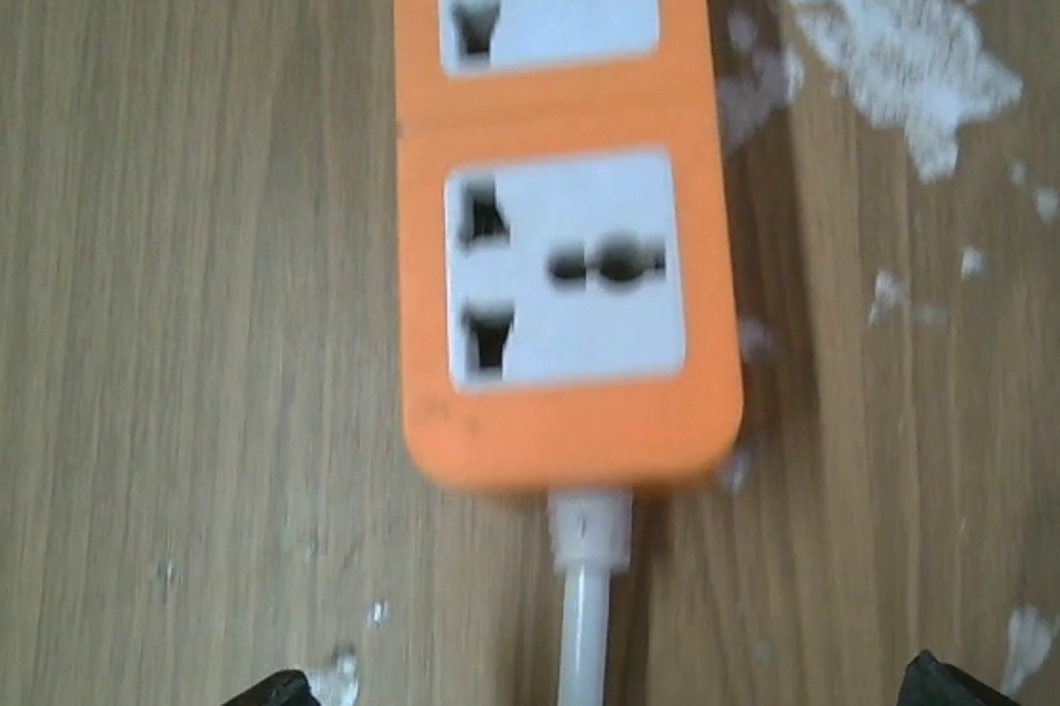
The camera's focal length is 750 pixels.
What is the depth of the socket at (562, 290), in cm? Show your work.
Real span ≈ 3.3 cm
Opposite edges: (552, 157), (570, 385)
Span in pixels = √((570 - 552)² + (385 - 157)²) = 229 px
Distance = focal length · real span / span in pixels = 750 · 3.3 / 229 = 10.8 cm
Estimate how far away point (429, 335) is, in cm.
10.4
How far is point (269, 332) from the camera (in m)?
0.142
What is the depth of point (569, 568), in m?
0.116
